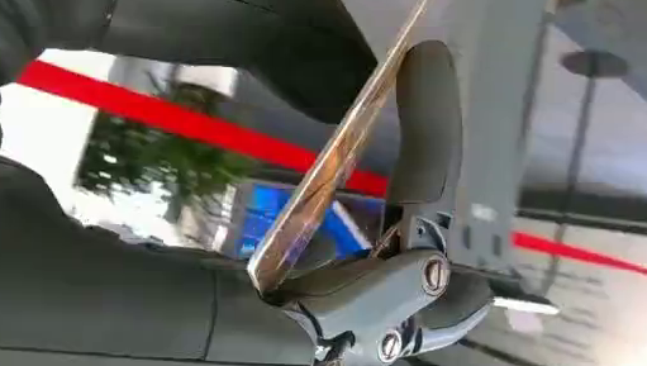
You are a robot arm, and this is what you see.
the surface at 480,18 z distance from camera: 118cm
the surface at 191,124 z distance from camera: 105cm
front-most of the surface at 461,250, the surface at 199,103: the surface at 461,250
the surface at 479,23 distance from viewpoint: 118cm
the surface at 489,218 depth estimate: 117cm
camera depth of the surface at 490,155: 119cm
the surface at 489,218 to the surface at 461,250 dist: 12cm
